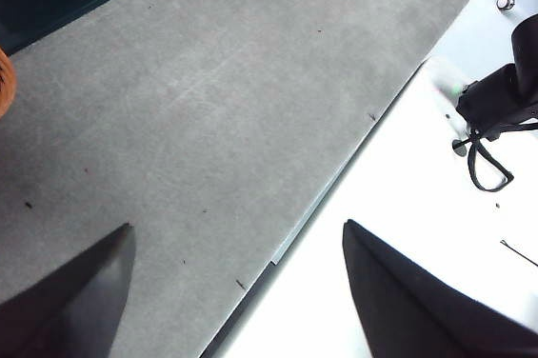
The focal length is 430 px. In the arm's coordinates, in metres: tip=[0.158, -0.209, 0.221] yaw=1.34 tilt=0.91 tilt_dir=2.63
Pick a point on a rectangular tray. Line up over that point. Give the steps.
Rectangular tray: pixel (18, 9)
Spot straight below the gripper: (144, 313)
Gap right in the picture ≈ -0.121 m
Gap up in the picture ≈ 0.214 m
Picture right, in the arm's axes = (cos(yaw), sin(yaw)) = (cos(1.34), sin(1.34)) = (0.229, 0.973)
Picture up, in the arm's axes = (-sin(yaw), cos(yaw)) = (-0.973, 0.229)
Move = gap right × picture right + gap up × picture up = -0.121 × (0.229, 0.973) + 0.214 × (-0.973, 0.229) = (-0.236, -0.069) m
New position = tip + move = (0.158, -0.209) + (-0.236, -0.069) = (-0.078, -0.278) m
Distance to move = √((-0.236)² + (-0.069)²) = 0.246 m
Lined up already (within 0.02 m)? 0.246 ≥ 0.02, so no
